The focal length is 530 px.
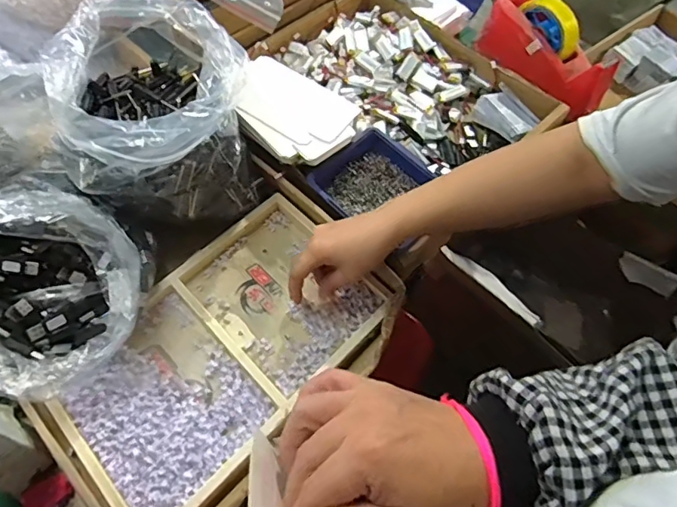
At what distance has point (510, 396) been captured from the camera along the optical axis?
0.32 metres

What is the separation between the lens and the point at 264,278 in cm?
62.0

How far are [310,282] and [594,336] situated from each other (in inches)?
30.15

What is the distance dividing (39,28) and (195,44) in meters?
0.27

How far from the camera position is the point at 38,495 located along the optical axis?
51.2 cm

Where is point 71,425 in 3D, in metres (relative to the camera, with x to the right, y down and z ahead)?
(-0.250, 0.156, 0.512)

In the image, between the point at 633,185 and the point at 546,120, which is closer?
the point at 633,185

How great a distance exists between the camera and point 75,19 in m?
0.49

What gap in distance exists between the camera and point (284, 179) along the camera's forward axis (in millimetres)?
627

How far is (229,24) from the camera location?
65.2 centimetres

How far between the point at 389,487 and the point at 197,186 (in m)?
0.37

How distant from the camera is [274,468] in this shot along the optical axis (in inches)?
13.42

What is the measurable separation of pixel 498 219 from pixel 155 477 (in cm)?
40.5

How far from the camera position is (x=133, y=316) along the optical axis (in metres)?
0.53

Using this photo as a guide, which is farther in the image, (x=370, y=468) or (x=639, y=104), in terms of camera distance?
(x=639, y=104)

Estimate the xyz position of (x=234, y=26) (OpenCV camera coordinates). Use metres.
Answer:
(-0.137, -0.298, 0.650)

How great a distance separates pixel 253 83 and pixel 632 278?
2.999 feet

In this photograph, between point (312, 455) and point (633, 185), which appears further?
point (633, 185)

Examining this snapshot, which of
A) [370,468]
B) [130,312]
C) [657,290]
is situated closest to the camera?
[370,468]

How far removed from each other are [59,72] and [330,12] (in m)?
0.44

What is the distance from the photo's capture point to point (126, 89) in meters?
0.59

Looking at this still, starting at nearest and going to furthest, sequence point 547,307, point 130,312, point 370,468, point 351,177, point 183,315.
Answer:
point 370,468, point 130,312, point 183,315, point 351,177, point 547,307

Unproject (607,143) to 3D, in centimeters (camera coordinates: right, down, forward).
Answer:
(24.6, -10.4, 49.7)
